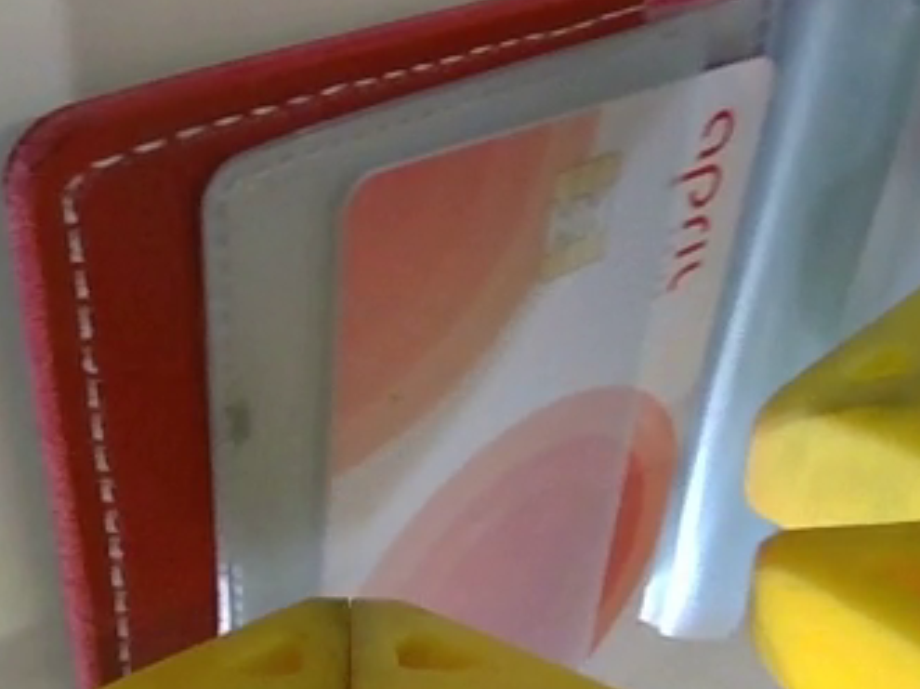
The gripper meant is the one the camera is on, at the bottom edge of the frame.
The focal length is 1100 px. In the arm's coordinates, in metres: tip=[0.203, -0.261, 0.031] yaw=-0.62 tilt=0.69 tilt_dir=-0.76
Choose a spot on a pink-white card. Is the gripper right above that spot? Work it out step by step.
Pink-white card: pixel (514, 377)
Going straight down, the gripper lands at: (297, 603)
Error right in the picture ≈ 0.026 m
Error up in the picture ≈ 0.014 m
Picture right, in the arm's axes = (cos(yaw), sin(yaw)) = (cos(-0.62), sin(-0.62)) = (0.814, -0.581)
Picture up, in the arm's axes = (-sin(yaw), cos(yaw)) = (0.581, 0.814)
Move = error right × picture right + error up × picture up = 0.026 × (0.814, -0.581) + 0.014 × (0.581, 0.814) = (0.029, -0.004) m
Goal = tip + move = (0.203, -0.261) + (0.029, -0.004) = (0.232, -0.265) m
Distance to move = √(0.029² + (-0.004)²) = 0.029 m
Lined up (within 0.02 m)? 0.029 ≥ 0.02, so no
